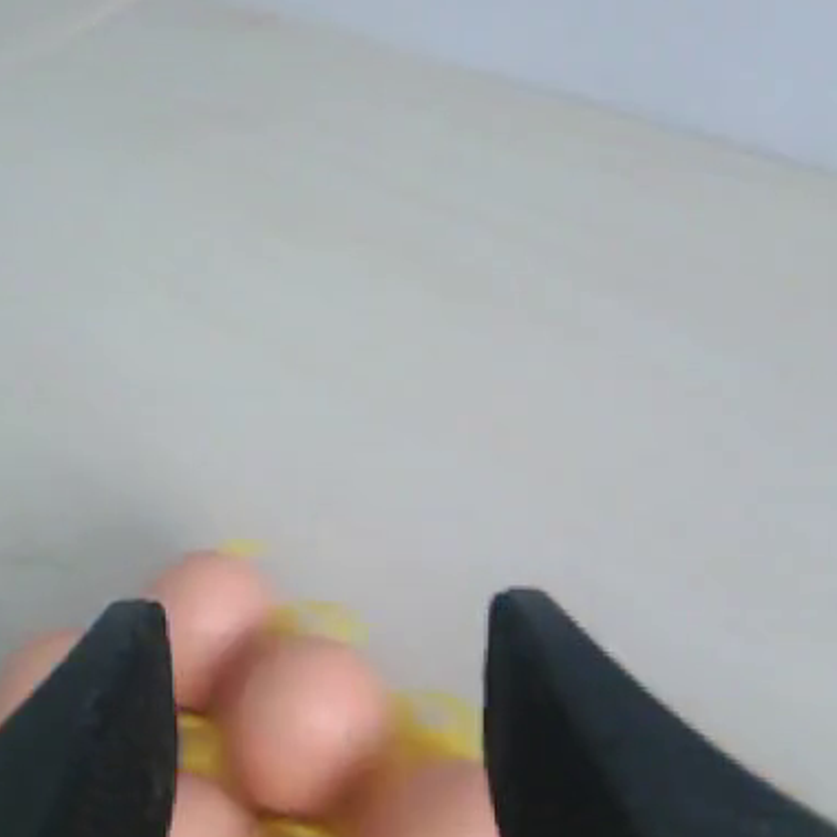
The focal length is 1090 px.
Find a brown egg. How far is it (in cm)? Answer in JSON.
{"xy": [303, 718], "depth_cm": 25.8}
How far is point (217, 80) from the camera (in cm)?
62.1
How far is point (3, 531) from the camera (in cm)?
41.1
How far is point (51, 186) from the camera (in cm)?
57.6
